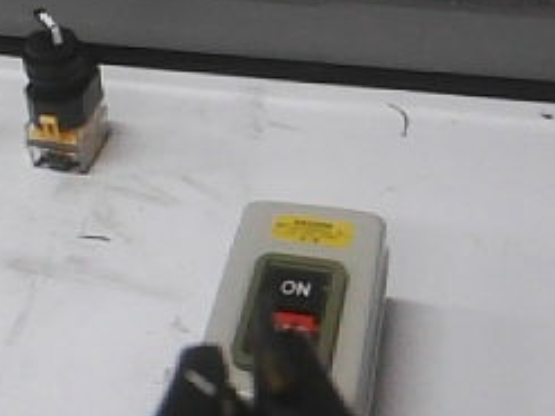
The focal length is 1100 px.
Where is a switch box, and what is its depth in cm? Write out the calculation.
Position in the image: (304, 273)
Endpoints: (216, 297), (383, 320)
Span in pixels = √((383 − 216)² + (320 − 297)²) = 169 px
True span ≈ 5.9 cm
Distance = focal length × true span / span in pixels = 1100 × 5.9 / 169 = 38.4 cm
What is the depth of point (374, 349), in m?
0.39
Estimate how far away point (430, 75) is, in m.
0.57
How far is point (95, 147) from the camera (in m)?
0.53
